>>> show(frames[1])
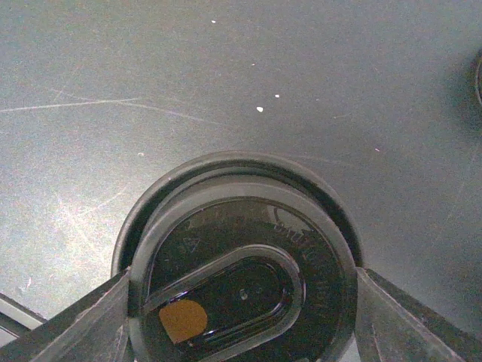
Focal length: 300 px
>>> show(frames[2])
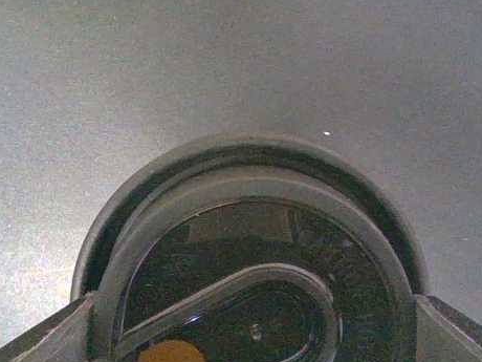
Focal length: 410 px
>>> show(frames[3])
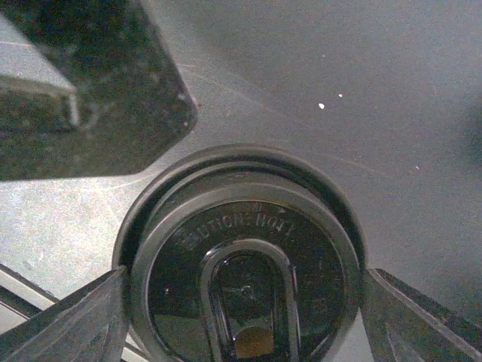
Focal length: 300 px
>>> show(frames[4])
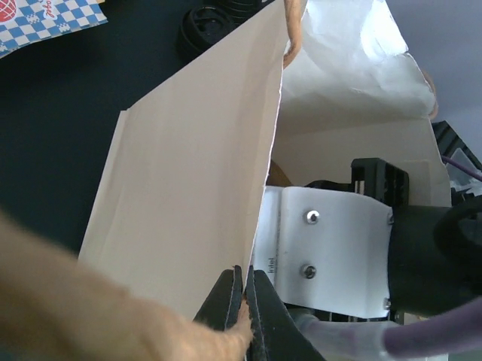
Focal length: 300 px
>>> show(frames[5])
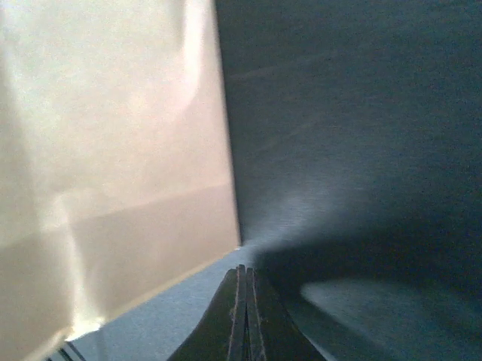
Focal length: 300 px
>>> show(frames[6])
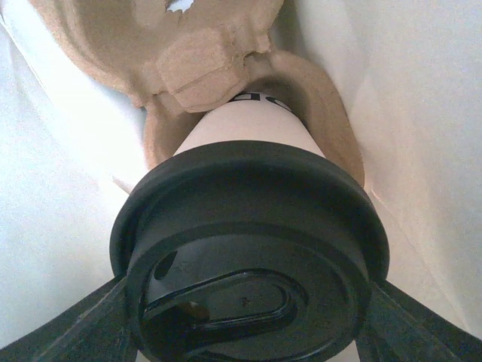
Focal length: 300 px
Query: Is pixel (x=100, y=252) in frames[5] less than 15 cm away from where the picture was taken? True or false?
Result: true
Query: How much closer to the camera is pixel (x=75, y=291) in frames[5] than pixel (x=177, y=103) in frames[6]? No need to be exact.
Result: 12 cm
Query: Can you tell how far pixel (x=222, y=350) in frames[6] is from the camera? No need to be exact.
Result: 9 cm
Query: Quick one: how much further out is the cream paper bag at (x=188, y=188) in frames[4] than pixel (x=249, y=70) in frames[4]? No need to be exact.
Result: 3 cm
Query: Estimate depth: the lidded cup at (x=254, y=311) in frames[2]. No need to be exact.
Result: 9 cm
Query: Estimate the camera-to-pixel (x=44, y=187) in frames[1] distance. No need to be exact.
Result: 23 cm
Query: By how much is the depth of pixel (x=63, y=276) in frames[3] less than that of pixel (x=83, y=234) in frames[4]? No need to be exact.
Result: 14 cm
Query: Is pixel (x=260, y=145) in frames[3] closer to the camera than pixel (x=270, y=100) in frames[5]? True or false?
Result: false
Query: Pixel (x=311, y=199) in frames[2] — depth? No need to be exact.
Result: 9 cm
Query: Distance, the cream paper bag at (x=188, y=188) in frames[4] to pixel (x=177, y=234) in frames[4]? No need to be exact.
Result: 3 cm
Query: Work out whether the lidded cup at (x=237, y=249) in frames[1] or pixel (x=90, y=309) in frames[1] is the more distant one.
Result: the lidded cup at (x=237, y=249) in frames[1]
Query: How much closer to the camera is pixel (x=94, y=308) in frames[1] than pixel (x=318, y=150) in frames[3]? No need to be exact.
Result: 16 cm
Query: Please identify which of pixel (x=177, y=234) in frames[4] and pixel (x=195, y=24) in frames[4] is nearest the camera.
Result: pixel (x=177, y=234) in frames[4]
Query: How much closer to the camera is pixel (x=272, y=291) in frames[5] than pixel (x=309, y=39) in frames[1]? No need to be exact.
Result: 16 cm
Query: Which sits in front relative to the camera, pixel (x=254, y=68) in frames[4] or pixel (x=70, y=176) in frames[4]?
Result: pixel (x=254, y=68) in frames[4]
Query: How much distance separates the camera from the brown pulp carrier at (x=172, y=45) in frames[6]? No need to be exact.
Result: 17 cm
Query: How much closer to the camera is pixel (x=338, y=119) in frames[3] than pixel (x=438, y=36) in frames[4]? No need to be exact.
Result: 33 cm
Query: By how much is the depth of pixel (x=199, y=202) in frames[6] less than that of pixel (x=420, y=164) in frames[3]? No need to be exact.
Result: 17 cm
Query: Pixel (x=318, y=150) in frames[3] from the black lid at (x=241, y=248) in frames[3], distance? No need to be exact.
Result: 16 cm
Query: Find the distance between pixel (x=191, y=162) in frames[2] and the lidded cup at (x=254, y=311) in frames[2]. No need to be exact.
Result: 4 cm
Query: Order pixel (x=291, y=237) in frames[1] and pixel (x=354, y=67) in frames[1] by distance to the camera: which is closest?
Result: pixel (x=291, y=237) in frames[1]
